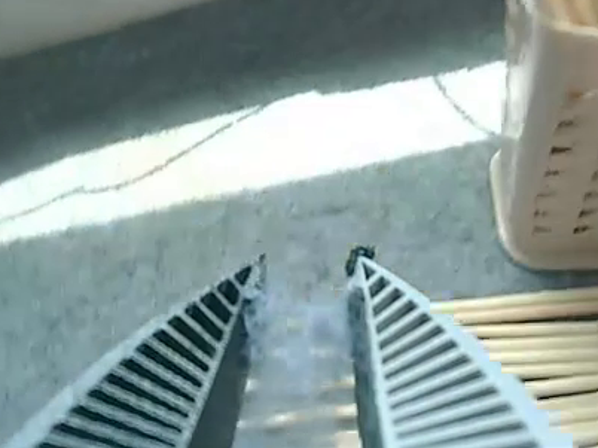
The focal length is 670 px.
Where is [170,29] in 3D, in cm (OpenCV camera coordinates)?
(-8.8, -13.3, 45.0)

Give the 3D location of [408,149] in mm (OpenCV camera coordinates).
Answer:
(59, -40, 361)

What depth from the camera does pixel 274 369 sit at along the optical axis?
130 mm

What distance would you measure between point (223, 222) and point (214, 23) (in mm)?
160

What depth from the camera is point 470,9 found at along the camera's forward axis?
0.41m

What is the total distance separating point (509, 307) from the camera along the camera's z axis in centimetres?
30.3

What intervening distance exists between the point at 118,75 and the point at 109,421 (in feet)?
1.23

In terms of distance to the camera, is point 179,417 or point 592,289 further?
point 592,289

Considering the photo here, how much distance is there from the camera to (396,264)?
328 mm

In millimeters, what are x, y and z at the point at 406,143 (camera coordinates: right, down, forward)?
(59, -44, 363)

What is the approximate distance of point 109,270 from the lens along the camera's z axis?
0.36 m

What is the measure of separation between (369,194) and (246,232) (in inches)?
2.67

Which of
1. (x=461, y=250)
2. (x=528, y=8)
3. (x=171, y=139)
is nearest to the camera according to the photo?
(x=528, y=8)

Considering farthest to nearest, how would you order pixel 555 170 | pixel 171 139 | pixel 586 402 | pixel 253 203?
1. pixel 171 139
2. pixel 253 203
3. pixel 586 402
4. pixel 555 170

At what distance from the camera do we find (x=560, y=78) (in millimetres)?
199

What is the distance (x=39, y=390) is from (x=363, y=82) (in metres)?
0.24

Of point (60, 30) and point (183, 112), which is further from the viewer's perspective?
point (60, 30)

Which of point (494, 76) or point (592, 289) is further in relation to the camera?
point (494, 76)

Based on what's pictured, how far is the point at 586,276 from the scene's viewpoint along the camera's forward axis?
308 millimetres

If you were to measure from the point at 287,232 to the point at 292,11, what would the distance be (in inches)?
6.71

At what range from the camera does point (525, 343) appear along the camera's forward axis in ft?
0.96

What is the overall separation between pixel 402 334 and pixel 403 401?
16 millimetres

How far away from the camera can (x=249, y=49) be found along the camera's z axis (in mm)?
425
